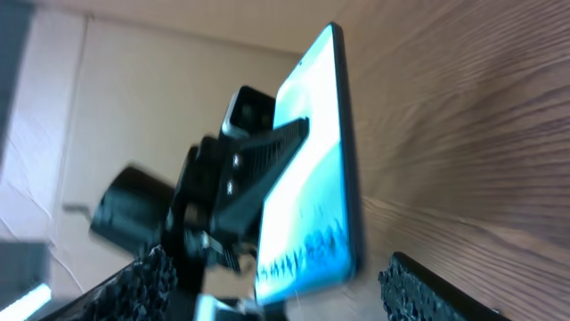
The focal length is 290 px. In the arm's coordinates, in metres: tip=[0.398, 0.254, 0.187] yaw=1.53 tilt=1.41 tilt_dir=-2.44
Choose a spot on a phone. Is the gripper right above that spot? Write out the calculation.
Phone: at (309, 253)
Going straight down, the gripper lands at: (325, 266)
Error right in the picture ≈ -0.011 m
Error up in the picture ≈ 0.006 m
Picture right, in the arm's axes = (cos(yaw), sin(yaw)) = (cos(1.53), sin(1.53)) = (0.041, 0.999)
Picture up, in the arm's axes = (-sin(yaw), cos(yaw)) = (-0.999, 0.041)
Move = error right × picture right + error up × picture up = -0.011 × (0.041, 0.999) + 0.006 × (-0.999, 0.041) = (-0.006, -0.011) m
New position = tip + move = (0.398, 0.254) + (-0.006, -0.011) = (0.392, 0.243) m
Length of the move = √((-0.006)² + (-0.011)²) = 0.013 m
Lined up (within 0.02 m)? 0.013 < 0.02, so yes
